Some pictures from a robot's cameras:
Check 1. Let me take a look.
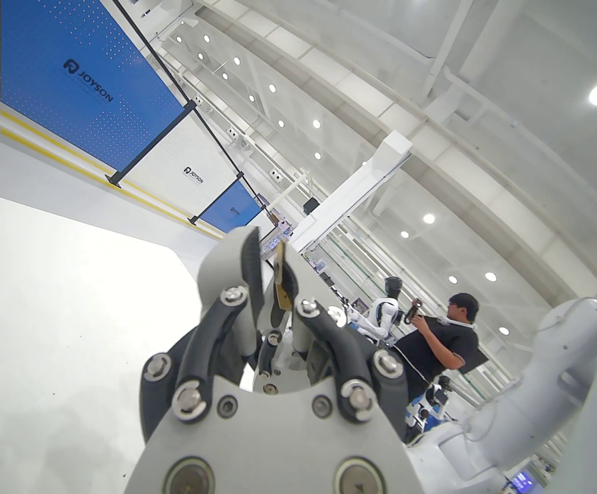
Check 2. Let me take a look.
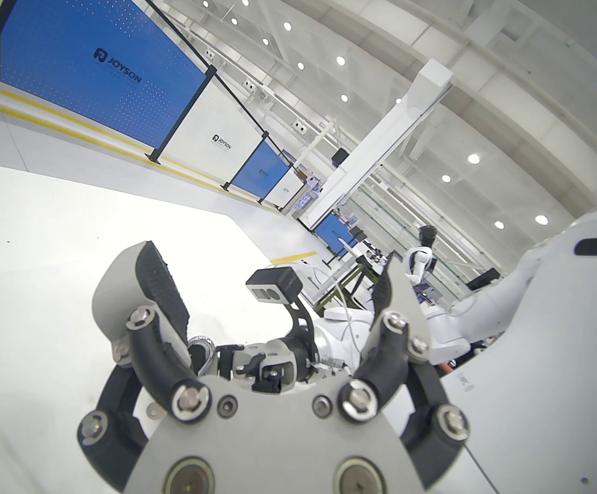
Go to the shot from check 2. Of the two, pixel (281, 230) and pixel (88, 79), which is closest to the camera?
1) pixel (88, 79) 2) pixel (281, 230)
1
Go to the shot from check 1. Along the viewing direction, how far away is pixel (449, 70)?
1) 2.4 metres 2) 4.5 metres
2
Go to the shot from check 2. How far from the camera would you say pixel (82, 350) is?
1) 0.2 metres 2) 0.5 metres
1
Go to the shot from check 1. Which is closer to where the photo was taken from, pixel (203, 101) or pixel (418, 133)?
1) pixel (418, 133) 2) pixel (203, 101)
1
